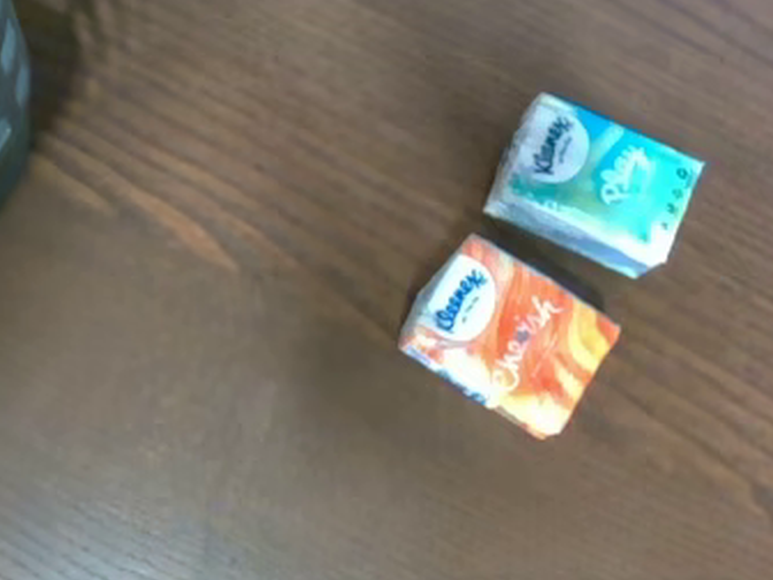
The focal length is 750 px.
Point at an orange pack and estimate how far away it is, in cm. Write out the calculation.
Pixel: (500, 330)
Endpoints: (427, 286), (585, 384)
Size in pixels = √((585 - 427)² + (384 - 286)²) = 186 px
Real size ≈ 7.3 cm
Distance = focal length · real size / size in pixels = 750 · 7.3 / 186 = 29.4 cm
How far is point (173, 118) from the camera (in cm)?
33.5
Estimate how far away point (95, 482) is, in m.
0.312
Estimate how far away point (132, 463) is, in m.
0.314
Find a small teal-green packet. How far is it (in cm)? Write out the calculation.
Pixel: (592, 187)
Endpoints: (510, 150), (679, 223)
Size in pixels = √((679 - 510)² + (223 - 150)²) = 184 px
Real size ≈ 7.5 cm
Distance = focal length · real size / size in pixels = 750 · 7.5 / 184 = 30.6 cm
